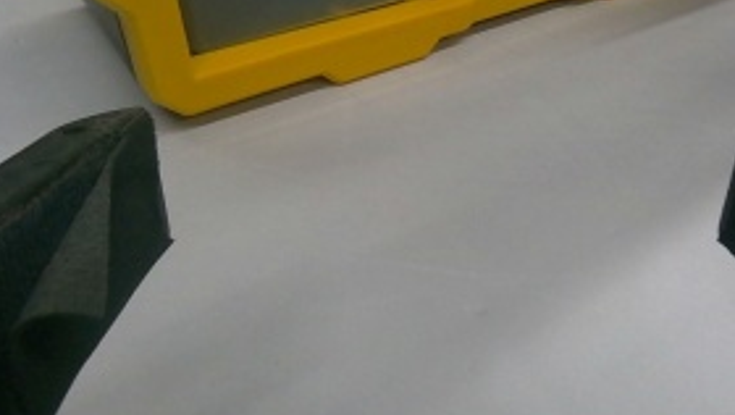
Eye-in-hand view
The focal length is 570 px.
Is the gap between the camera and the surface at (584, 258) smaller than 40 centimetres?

yes

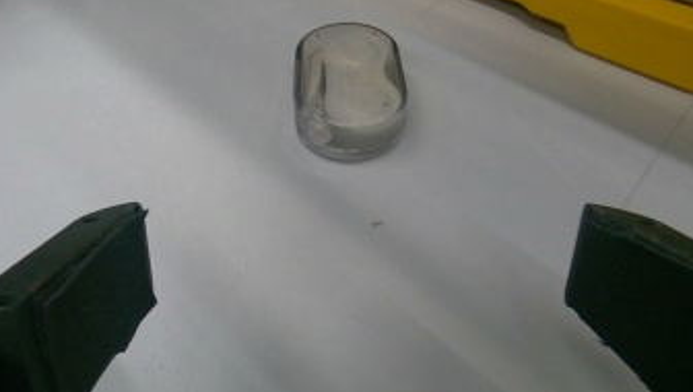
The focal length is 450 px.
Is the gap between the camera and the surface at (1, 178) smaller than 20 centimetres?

yes

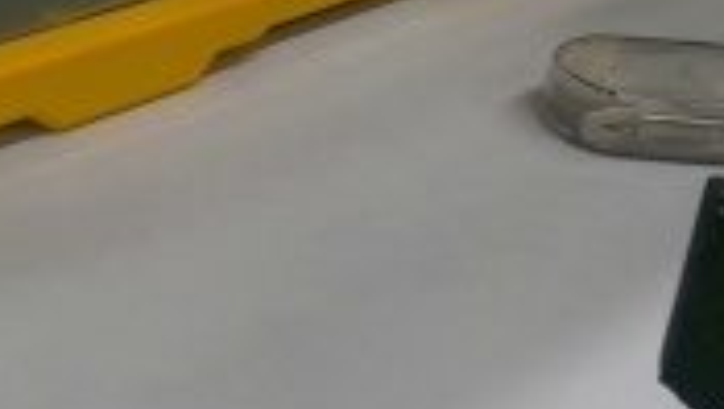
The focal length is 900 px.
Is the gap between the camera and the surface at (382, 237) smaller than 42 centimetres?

yes

